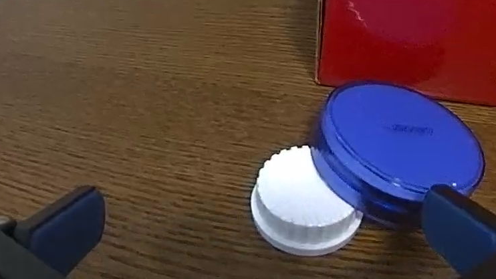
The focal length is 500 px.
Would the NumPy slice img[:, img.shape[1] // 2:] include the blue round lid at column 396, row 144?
Yes.
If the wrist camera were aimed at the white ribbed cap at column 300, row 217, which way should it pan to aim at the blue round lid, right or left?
Right.
